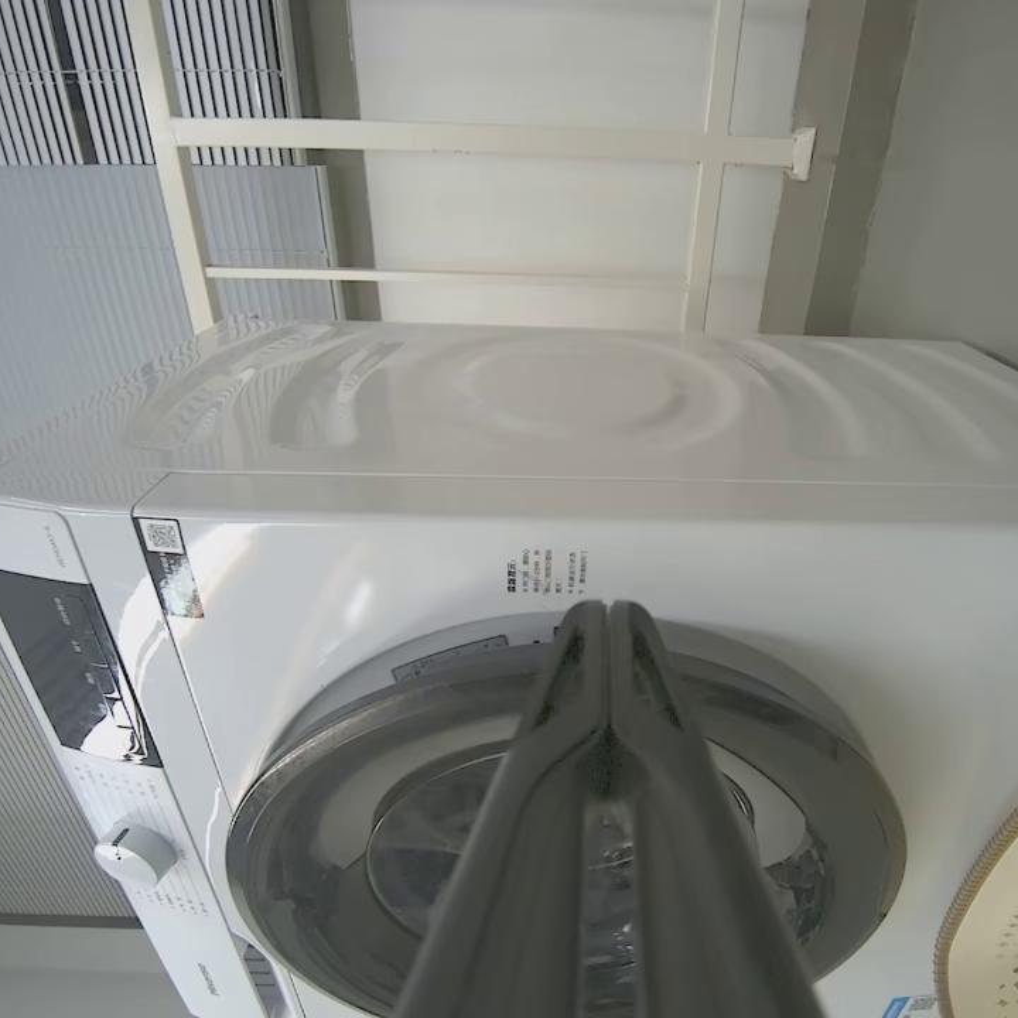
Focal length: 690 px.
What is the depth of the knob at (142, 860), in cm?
43.1
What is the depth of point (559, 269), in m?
1.08
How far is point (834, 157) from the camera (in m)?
0.93
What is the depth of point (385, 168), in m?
1.00
